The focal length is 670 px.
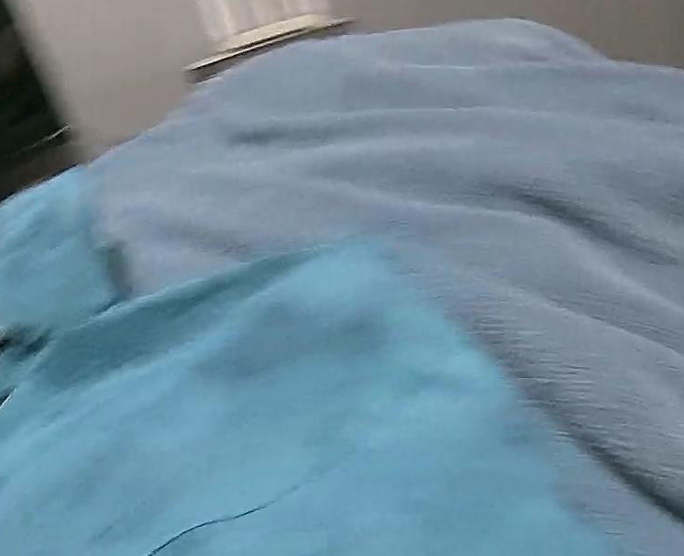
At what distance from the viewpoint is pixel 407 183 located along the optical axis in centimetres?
41.0

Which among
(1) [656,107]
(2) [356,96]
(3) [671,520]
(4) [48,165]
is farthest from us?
(4) [48,165]

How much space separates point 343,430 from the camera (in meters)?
0.219

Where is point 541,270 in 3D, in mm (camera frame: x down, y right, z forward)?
(-6, 89, 300)

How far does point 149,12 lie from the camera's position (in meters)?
1.930

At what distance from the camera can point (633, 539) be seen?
0.176m

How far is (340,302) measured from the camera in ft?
0.895

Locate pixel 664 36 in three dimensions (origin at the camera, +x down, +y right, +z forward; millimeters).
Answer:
(-1045, 1264, 2443)

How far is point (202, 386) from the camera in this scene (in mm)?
250

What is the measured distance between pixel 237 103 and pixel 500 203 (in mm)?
412

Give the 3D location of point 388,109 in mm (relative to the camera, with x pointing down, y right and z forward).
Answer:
(-128, 34, 507)

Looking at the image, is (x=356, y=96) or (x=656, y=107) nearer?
(x=656, y=107)

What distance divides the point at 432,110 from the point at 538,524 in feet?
1.149

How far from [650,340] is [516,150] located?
0.606 feet

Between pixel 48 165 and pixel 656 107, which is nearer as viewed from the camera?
pixel 656 107

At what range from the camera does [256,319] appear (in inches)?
10.83

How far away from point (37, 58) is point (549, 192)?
1818 millimetres

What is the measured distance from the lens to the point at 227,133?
616mm

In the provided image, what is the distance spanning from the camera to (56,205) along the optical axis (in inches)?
18.26

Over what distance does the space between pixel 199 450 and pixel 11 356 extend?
189 mm

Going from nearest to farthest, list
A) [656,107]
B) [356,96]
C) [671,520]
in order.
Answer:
1. [671,520]
2. [656,107]
3. [356,96]

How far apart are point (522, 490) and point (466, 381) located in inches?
2.05

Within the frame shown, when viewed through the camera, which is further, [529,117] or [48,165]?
[48,165]
